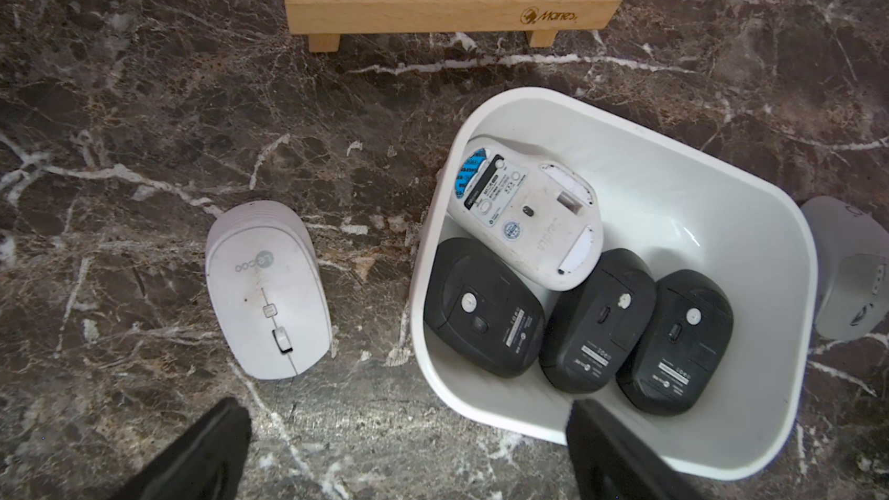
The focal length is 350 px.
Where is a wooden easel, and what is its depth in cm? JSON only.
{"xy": [330, 7], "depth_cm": 17.5}
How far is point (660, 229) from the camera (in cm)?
27.0
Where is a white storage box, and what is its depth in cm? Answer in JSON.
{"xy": [697, 214], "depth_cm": 26.3}
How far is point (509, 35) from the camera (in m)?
0.257
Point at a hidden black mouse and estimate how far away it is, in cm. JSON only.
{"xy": [484, 313], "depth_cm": 20.7}
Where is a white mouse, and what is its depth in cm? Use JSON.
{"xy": [264, 282], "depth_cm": 19.0}
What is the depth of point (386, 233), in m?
0.234
